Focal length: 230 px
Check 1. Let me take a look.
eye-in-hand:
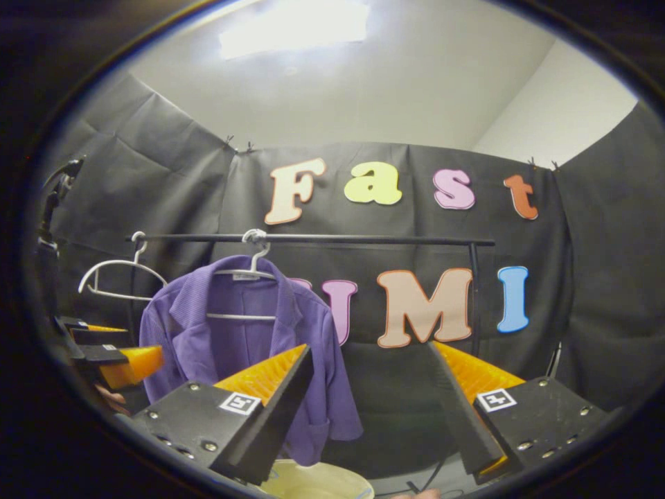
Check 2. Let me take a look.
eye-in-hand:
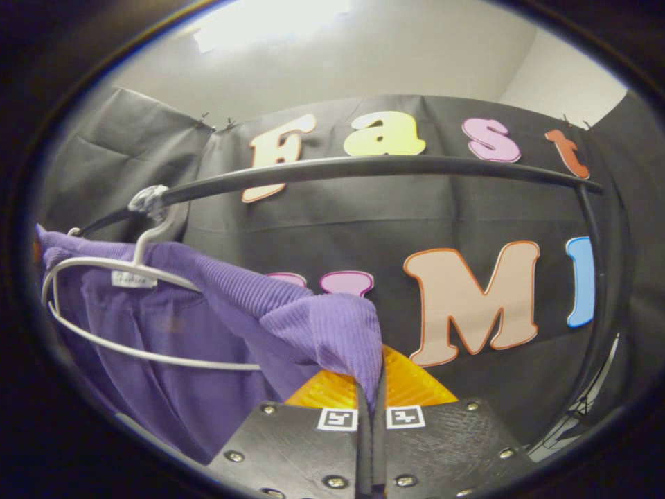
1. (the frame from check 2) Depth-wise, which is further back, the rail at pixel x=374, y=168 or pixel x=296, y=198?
pixel x=296, y=198
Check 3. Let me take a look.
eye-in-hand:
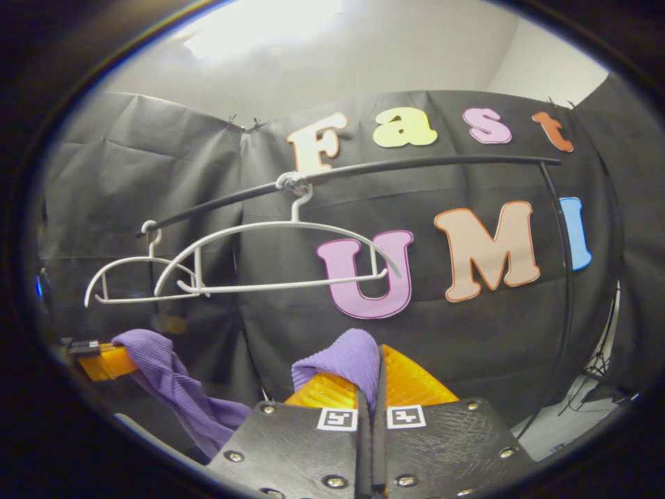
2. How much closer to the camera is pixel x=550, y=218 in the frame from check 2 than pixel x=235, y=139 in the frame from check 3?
47.5 centimetres
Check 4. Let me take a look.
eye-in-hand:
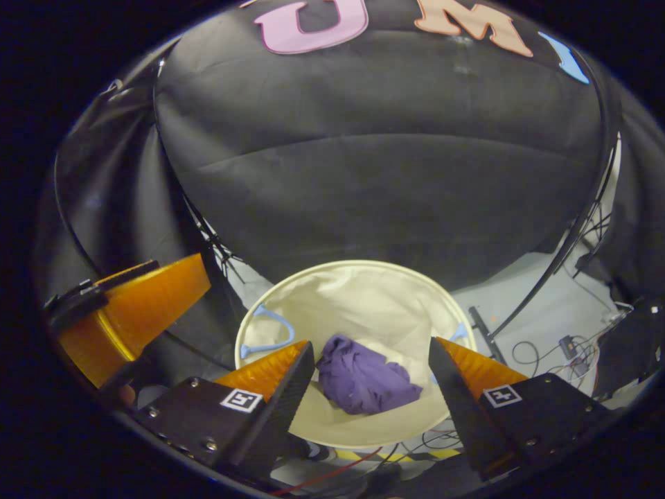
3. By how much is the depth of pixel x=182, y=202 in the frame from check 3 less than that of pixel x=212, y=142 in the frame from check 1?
17.1 centimetres
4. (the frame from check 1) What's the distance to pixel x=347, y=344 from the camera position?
70.3 centimetres
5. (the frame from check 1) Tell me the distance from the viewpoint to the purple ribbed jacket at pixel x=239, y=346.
36.9 centimetres
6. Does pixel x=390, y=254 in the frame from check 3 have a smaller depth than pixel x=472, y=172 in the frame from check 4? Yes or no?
no
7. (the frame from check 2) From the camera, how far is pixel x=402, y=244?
46.7 centimetres
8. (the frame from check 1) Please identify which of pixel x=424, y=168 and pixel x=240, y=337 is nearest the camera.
pixel x=240, y=337
